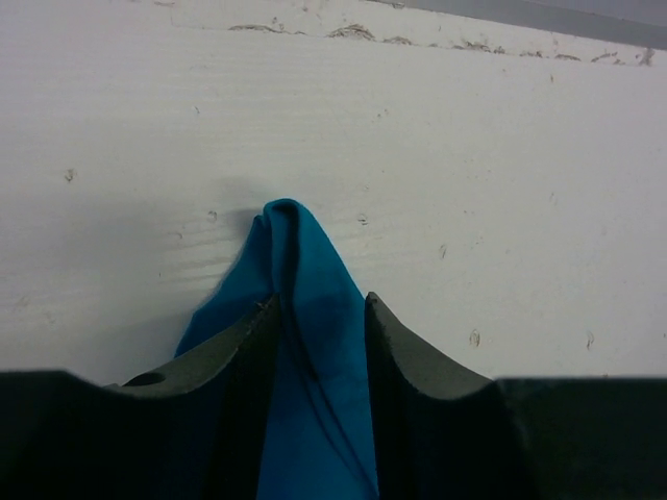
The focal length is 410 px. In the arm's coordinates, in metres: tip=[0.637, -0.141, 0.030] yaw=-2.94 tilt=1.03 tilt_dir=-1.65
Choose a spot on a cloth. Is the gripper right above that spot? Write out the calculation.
Cloth: at (318, 455)
Spot straight below the gripper: (312, 319)
Error right in the picture: about 0.005 m
Error up in the picture: about -0.052 m
Picture right, in the arm's axes = (cos(yaw), sin(yaw)) = (cos(-2.94), sin(-2.94)) = (-0.980, -0.200)
Picture up, in the arm's axes = (-sin(yaw), cos(yaw)) = (0.200, -0.980)
Move = error right * picture right + error up * picture up = 0.005 * (-0.980, -0.200) + (-0.052) * (0.200, -0.980) = (-0.015, 0.050) m
New position = tip + move = (0.637, -0.141) + (-0.015, 0.050) = (0.622, -0.091) m
Distance to move = sqrt((-0.015)^2 + 0.050^2) = 0.052 m
Lined up (within 0.02 m)? 0.052 >= 0.02, so no
